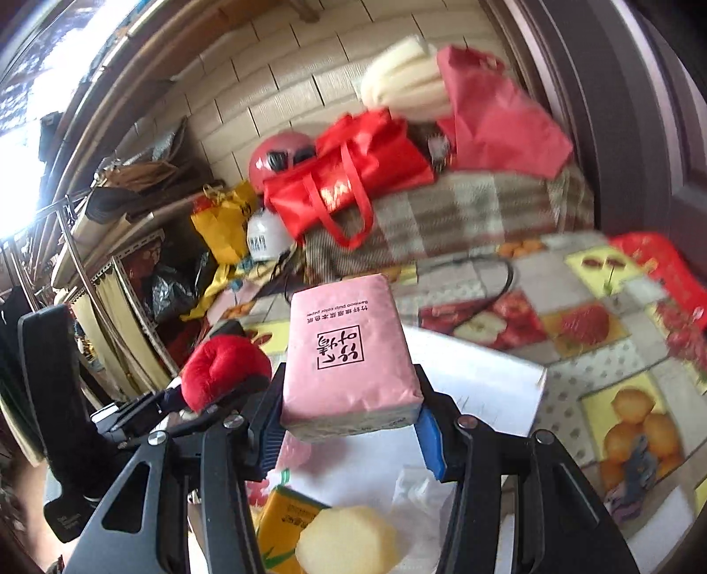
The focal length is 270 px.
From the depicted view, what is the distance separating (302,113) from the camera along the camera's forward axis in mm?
766

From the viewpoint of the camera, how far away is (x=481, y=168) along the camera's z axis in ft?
1.61

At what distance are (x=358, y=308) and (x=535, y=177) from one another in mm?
542

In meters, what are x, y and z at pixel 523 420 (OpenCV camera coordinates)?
(0.149, 0.104, 0.182)

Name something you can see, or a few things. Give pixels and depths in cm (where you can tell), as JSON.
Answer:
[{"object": "pale yellow sponge", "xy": [349, 543]}, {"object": "pink tissue pack", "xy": [349, 349], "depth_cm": 9.3}]

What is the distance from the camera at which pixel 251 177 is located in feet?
2.39

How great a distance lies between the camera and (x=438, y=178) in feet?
1.85

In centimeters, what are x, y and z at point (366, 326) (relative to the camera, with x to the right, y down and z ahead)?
(0.6, 1.0, 10.0)

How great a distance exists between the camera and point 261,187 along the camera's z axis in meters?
0.70

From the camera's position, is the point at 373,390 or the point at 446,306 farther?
the point at 446,306

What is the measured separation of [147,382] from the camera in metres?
0.73

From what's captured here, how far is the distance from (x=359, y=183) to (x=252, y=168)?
403mm

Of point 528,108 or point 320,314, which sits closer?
point 320,314

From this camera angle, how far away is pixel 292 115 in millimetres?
773

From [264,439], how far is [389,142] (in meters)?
0.59

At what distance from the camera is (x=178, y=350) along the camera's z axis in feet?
3.15

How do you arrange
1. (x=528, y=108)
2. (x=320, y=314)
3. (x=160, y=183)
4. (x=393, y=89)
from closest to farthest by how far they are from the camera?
(x=320, y=314) → (x=528, y=108) → (x=393, y=89) → (x=160, y=183)

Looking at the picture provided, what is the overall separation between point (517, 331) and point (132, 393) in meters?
1.71
